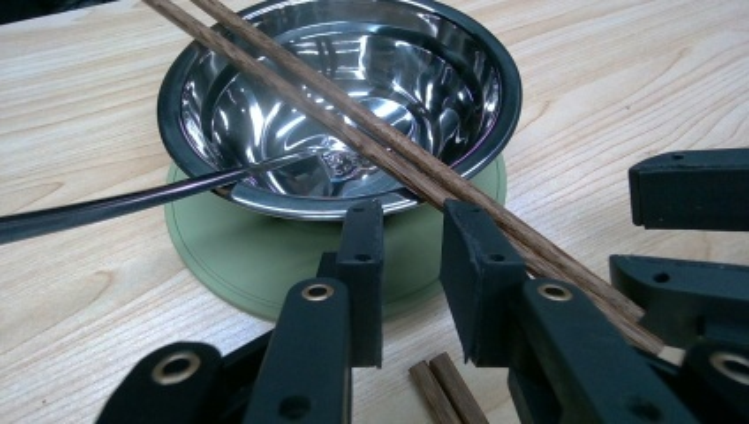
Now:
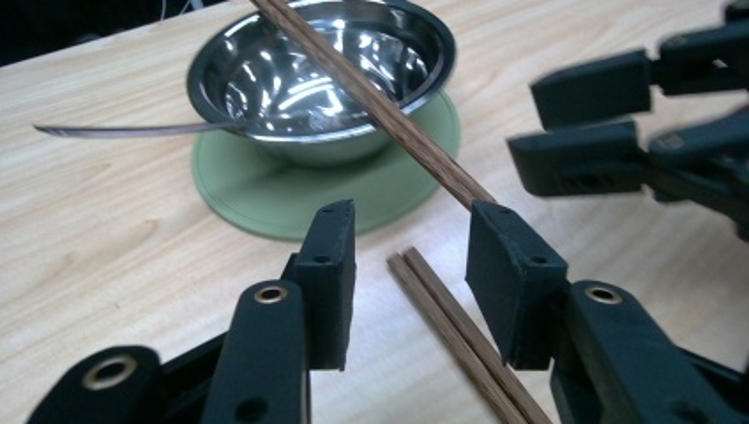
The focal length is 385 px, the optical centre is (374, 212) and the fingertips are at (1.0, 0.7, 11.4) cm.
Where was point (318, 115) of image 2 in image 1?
[330, 152]
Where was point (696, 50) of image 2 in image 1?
out of view
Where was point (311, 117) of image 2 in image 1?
[321, 156]
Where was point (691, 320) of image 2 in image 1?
out of view
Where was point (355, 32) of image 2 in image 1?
[384, 42]
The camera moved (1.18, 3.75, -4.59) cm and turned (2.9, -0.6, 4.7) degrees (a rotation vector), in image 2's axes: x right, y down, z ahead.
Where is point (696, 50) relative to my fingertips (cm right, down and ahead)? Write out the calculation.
Same point in image 1: out of view, so can't triangulate
Depth ≈ 12.9 cm
Right of the camera = (x − centre x) × depth / focal length = (696 − 374) × 12.9 / 385 = 10.8 cm
Down from the camera = (y − centre y) × depth / focal length = (50 − 212) × 12.9 / 385 = -5.4 cm
From the fingertips = (right, down, depth) − fingertips = (10.8, -5.4, 12.9) − (1.0, 0.7, 11.4) = (9.8, -6.1, 1.5) cm
Between the fingers? no
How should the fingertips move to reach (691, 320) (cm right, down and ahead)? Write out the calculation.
Same point in image 1: out of view, so can't triangulate
Depth ≈ 15.3 cm
Right of the camera = (x − centre x) × depth / focal length = (691 − 374) × 15.3 / 385 = 12.6 cm
Down from the camera = (y − centre y) × depth / focal length = (320 − 212) × 15.3 / 385 = 4.3 cm
From the fingertips = (right, down, depth) − fingertips = (12.6, 4.3, 15.3) − (1.0, 0.7, 11.4) = (11.6, 3.6, 3.9) cm
Between the fingers? no
